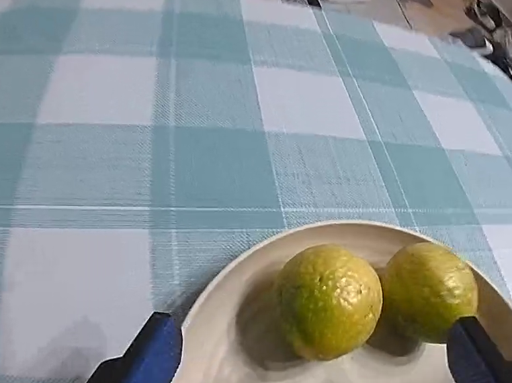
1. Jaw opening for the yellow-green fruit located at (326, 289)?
Looks like 4.3 cm.
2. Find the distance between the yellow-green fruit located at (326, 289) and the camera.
That's 15.7 cm.
